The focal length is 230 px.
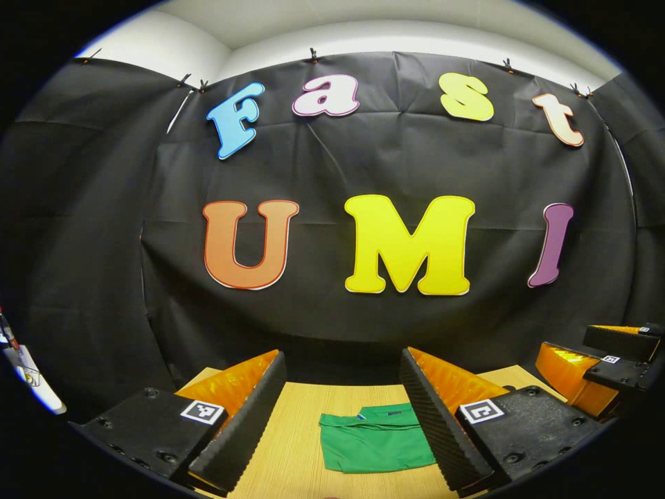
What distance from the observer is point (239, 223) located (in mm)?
528

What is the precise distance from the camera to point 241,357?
557 mm

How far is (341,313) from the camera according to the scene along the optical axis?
50.8 centimetres

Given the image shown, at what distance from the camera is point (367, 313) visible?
1.653ft

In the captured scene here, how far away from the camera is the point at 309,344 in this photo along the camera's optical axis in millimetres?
523

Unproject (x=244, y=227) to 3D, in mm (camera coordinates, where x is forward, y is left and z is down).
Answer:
(528, 224, -63)

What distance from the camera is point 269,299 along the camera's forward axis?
20.51 inches

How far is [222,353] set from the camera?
0.556 m

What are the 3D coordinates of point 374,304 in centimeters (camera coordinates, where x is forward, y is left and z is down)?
(50.3, -9.8, 14.8)

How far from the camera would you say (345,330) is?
0.509 metres

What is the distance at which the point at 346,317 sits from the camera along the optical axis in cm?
50.8
